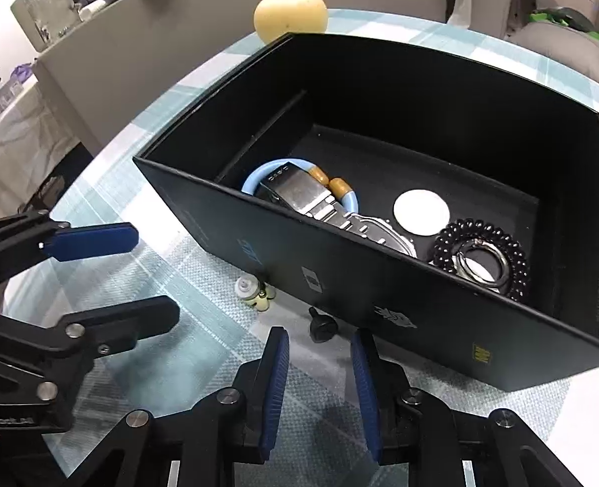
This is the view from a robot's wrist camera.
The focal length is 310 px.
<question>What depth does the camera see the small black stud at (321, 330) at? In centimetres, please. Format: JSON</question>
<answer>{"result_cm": 12.7}</answer>
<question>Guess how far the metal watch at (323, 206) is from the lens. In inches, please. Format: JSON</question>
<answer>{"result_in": 5.3}</answer>
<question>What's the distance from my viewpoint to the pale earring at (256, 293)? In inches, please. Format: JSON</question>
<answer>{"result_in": 5.4}</answer>
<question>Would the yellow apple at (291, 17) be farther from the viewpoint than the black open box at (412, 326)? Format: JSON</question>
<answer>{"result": true}</answer>
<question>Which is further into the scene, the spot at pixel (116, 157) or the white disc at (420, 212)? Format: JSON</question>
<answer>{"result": "spot at pixel (116, 157)"}</answer>
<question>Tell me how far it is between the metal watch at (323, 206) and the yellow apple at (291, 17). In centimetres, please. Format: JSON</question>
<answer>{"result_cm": 22.1}</answer>
